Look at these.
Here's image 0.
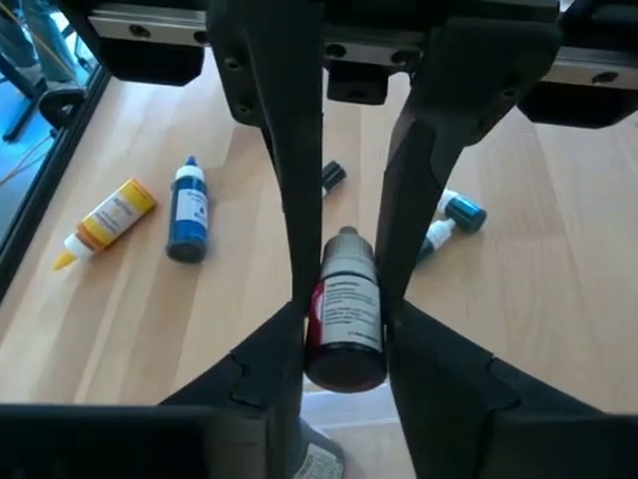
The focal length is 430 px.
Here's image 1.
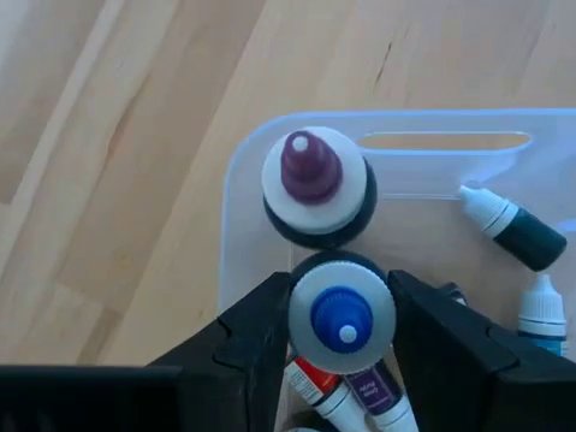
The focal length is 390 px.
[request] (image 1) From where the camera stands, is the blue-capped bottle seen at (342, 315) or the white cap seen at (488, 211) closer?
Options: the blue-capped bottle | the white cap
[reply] the blue-capped bottle
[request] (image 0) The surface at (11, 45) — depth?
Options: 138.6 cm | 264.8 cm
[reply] 264.8 cm
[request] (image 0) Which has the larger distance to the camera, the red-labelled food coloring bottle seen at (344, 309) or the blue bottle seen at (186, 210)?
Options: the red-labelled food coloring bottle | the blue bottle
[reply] the blue bottle
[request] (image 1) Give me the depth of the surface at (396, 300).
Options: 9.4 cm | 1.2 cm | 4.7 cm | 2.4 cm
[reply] 9.4 cm
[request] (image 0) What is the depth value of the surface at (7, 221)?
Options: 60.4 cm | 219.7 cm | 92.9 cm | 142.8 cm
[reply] 219.7 cm
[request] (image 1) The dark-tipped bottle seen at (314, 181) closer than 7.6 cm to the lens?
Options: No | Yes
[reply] No
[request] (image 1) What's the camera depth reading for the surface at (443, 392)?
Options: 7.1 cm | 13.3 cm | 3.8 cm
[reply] 7.1 cm
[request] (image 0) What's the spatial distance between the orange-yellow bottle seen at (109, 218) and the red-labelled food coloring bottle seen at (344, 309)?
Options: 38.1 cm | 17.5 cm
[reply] 38.1 cm
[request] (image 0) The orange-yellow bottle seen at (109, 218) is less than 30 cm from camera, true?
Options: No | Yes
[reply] No
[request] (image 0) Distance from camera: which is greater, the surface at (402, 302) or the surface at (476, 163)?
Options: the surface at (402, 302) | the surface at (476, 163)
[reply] the surface at (476, 163)
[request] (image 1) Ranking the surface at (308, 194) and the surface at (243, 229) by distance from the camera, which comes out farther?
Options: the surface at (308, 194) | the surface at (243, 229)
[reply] the surface at (243, 229)
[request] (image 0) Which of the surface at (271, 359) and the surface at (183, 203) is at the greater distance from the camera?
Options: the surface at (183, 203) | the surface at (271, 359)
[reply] the surface at (183, 203)
